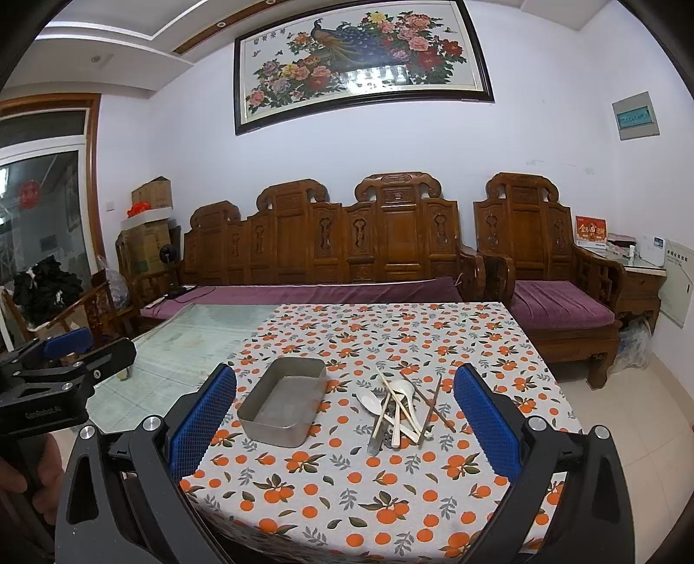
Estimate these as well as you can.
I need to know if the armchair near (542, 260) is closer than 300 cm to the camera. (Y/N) Y
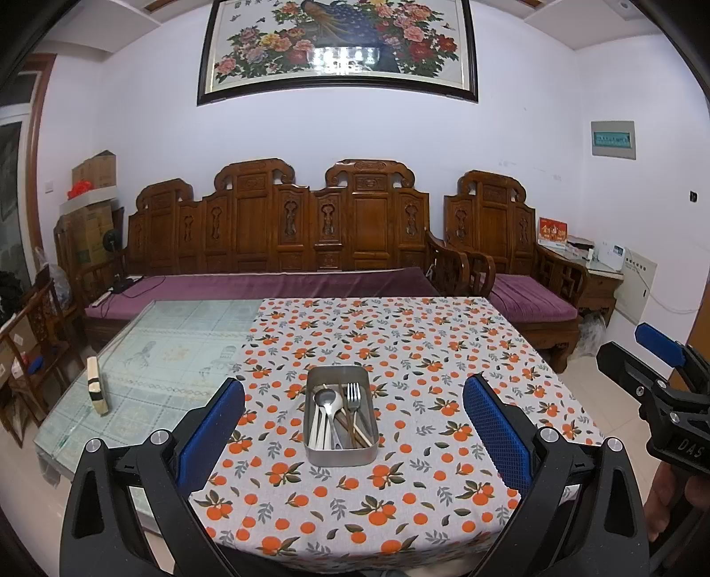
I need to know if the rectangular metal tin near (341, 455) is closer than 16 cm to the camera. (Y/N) N
